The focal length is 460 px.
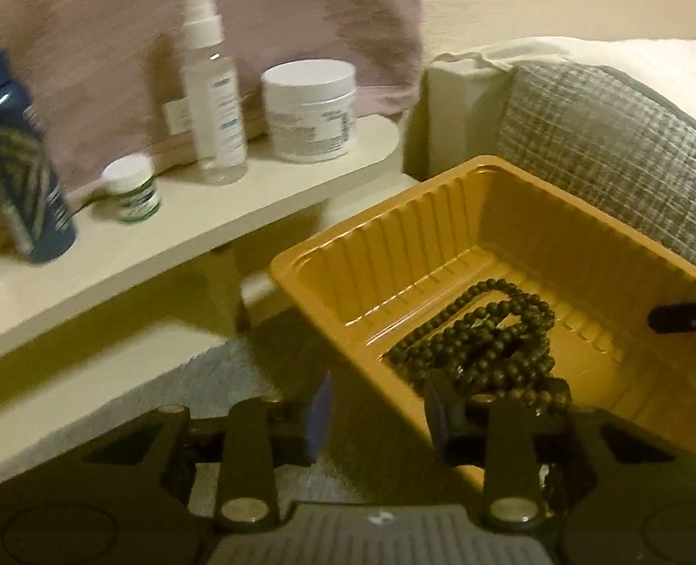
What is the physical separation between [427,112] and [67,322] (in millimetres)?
410

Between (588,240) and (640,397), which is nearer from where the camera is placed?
(640,397)

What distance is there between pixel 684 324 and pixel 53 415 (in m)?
0.42

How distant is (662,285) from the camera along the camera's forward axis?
252 millimetres

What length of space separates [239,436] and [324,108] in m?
0.23

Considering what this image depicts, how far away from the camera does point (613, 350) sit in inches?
10.98

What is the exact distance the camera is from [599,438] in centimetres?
7.5

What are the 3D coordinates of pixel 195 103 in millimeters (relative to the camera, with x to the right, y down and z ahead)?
(-91, -104, 245)

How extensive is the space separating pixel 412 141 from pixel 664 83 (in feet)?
1.14

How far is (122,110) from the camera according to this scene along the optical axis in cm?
24.9

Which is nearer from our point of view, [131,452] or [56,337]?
[131,452]

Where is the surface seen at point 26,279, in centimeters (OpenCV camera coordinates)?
(-19.1, 0.0, 22.2)

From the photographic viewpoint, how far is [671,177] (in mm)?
275

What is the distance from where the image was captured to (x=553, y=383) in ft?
0.71

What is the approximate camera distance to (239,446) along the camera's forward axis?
0.08 meters

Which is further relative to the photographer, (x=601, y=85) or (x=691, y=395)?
(x=601, y=85)

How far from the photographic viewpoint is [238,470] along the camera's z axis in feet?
0.24

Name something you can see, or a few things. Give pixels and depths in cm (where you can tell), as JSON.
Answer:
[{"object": "blue bottle", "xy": [16, 161], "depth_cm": 19.0}, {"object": "white jar", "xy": [308, 112], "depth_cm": 27.2}, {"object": "small pot", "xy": [130, 189], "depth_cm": 24.2}, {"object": "yellow ribbed tray", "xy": [393, 253], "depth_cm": 31.5}, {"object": "cream shelf", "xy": [158, 229], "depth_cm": 25.2}, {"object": "clear spray bottle", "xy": [210, 87]}]
